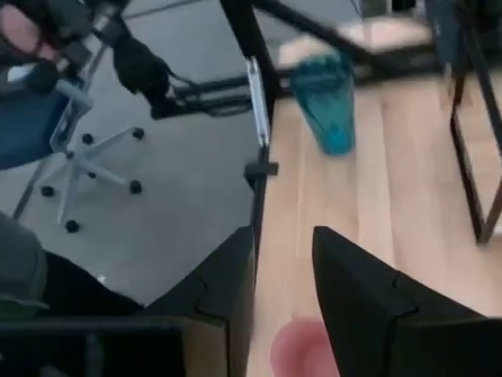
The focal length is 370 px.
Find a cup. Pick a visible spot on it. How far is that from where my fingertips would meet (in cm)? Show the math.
Where the fingertips would meet: pixel (289, 241), depth ≈ 10.9 cm
Cup: pixel (320, 79), depth ≈ 49.9 cm
Ahead = object depth - fingertip depth = 49.9 - 10.9 = 39.0 cm
Right of the fingertips ≈ 8.0 cm
Down from the fingertips ≈ -15.5 cm
Total distance = sqrt(ahead^2 + right^2 + down^2) = sqrt(39.0^2 + 8.0^2 + (-15.5)^2) = 42.7 cm
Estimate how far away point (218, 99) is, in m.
0.728
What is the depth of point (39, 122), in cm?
135.0
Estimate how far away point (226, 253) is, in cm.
8.4
